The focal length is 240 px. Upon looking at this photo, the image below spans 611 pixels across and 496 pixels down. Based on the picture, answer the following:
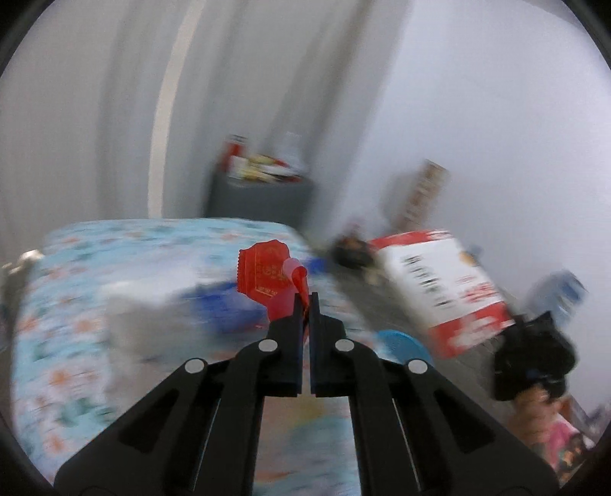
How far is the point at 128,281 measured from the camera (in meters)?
0.30

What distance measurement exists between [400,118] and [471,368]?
5.264 ft

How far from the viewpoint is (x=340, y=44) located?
1.10 m

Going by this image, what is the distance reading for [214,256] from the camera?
1.393 feet

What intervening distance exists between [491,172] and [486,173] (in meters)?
0.04

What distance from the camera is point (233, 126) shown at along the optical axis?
1111 mm

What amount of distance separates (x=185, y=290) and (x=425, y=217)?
5.083 ft

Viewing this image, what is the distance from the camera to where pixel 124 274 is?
1.000ft

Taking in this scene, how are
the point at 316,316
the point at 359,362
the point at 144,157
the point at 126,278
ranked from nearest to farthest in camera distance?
the point at 359,362, the point at 316,316, the point at 126,278, the point at 144,157

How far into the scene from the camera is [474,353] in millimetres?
1071

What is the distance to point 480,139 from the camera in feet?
3.80

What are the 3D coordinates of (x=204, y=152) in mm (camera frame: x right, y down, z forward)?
(-497, -439, 1008)

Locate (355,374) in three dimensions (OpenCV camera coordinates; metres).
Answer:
(0.015, 0.040, 0.063)

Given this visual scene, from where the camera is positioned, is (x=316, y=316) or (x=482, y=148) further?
(x=482, y=148)

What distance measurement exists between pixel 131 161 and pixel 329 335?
3.657ft

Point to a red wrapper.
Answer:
(267, 281)

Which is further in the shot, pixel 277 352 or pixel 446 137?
pixel 446 137

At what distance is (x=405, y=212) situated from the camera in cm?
150.9

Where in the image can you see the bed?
(76,305)
